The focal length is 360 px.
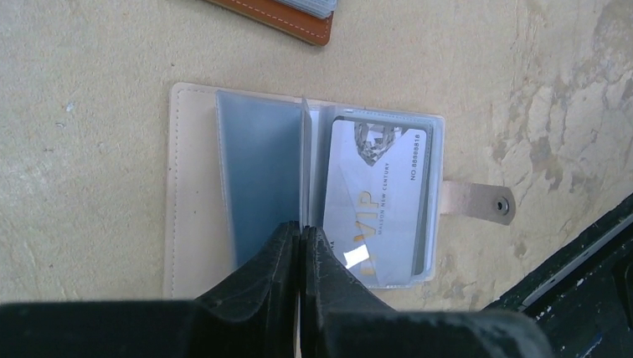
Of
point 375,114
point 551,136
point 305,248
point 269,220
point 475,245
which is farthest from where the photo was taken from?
point 551,136

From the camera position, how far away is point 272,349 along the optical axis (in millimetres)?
62

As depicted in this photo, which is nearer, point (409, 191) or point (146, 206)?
point (146, 206)

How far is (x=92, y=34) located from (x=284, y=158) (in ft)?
0.311

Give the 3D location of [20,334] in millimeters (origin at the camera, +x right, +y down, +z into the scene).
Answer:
(-26, 13, 31)

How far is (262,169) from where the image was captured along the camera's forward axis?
5.73 inches

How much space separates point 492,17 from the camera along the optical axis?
23.9cm

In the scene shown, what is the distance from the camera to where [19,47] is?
13.9 cm

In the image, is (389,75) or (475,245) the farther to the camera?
(475,245)

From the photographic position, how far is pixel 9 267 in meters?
0.145

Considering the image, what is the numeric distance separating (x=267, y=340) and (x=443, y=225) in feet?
0.667

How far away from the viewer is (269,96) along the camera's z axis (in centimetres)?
18.0

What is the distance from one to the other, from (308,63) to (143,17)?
0.079 meters

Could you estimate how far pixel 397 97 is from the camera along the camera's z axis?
0.213 m

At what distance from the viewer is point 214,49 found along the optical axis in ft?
0.552

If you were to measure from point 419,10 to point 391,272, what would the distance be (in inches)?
6.10

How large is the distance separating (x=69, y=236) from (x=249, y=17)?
0.407ft

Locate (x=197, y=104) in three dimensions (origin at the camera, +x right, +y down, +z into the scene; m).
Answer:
(-0.055, -0.034, 0.167)

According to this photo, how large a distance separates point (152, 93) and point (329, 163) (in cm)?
8.8

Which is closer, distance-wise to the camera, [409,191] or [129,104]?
[129,104]

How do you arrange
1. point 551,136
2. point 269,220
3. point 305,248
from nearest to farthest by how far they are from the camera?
1. point 305,248
2. point 269,220
3. point 551,136

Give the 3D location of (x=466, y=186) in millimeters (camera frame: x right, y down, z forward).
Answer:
(102, 5, 243)

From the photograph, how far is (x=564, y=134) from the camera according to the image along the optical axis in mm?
283
